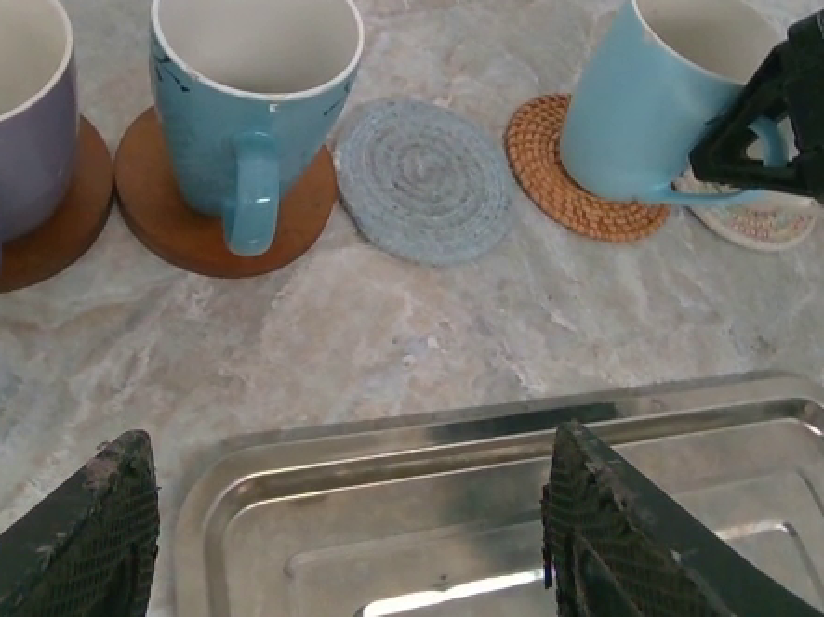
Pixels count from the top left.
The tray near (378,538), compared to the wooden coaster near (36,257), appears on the right side in the image.
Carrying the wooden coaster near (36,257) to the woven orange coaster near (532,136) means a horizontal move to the right in the frame.
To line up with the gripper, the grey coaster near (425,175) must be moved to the left in this image.
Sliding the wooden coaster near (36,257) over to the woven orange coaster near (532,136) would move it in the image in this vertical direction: up.
